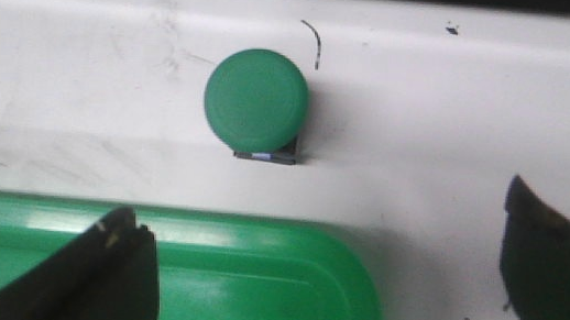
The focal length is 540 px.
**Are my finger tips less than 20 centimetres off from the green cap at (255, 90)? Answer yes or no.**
yes

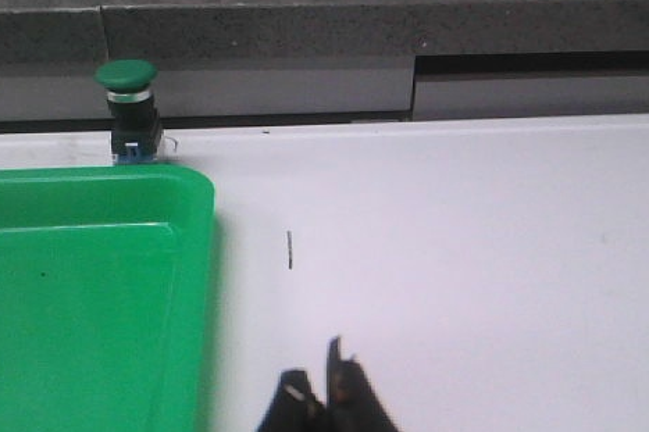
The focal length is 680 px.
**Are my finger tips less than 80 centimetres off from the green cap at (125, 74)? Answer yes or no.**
yes

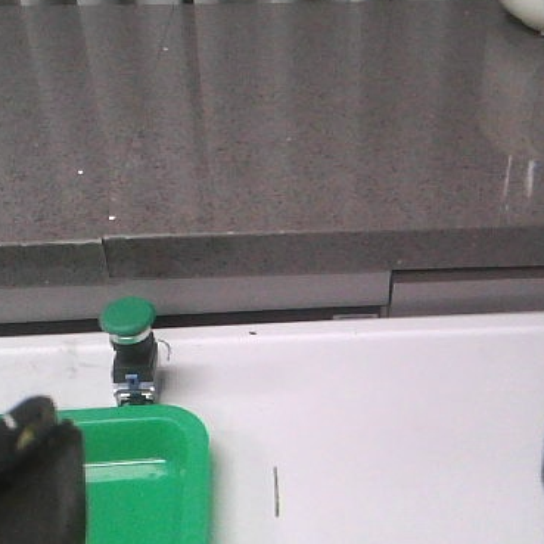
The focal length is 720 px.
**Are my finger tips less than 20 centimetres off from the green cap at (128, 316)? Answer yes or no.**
no

